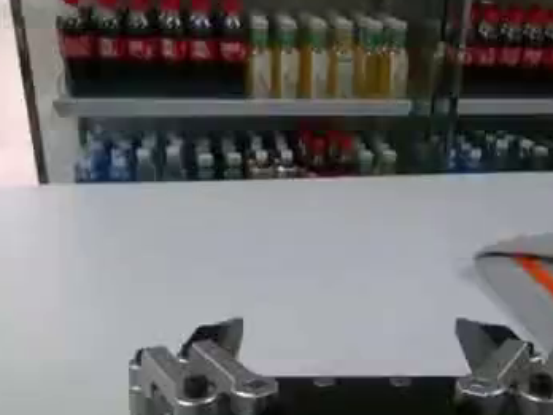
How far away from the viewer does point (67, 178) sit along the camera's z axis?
1.38 m

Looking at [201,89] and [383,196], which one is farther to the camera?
[201,89]

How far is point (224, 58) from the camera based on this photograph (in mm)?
1293

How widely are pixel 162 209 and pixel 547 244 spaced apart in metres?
0.36

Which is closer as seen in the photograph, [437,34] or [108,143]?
[437,34]

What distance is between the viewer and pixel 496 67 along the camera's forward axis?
1.41 metres

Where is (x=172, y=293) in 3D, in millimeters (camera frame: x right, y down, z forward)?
(-77, 64, 403)

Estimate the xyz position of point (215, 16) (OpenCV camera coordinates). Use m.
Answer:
(-0.146, -0.464, 1.284)

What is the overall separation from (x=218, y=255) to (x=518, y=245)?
0.26 metres

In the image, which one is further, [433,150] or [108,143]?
[108,143]

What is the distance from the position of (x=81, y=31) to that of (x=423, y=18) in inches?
32.19

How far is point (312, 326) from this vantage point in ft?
1.20

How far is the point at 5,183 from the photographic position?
76.88 inches

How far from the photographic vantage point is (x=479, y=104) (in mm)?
1388

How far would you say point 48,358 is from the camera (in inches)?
13.24

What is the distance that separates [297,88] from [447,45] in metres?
0.38

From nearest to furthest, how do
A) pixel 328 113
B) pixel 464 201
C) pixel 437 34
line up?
pixel 464 201 → pixel 437 34 → pixel 328 113

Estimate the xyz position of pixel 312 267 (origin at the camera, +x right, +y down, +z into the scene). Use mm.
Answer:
(31, 50, 439)

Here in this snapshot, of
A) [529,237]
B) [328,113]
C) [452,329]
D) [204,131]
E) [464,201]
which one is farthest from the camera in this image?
[204,131]

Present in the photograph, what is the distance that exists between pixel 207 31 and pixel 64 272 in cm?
96.5

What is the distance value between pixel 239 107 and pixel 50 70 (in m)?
0.44

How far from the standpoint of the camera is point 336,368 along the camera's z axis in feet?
1.07

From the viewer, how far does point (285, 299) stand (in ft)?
1.29
